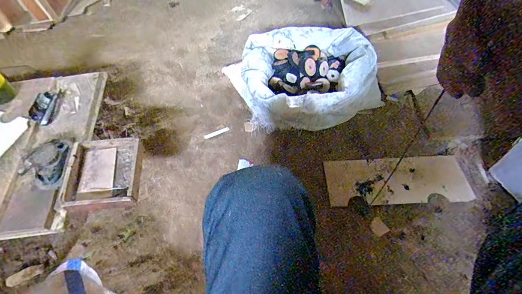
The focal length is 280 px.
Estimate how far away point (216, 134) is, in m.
0.86
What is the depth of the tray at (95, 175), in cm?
59.5
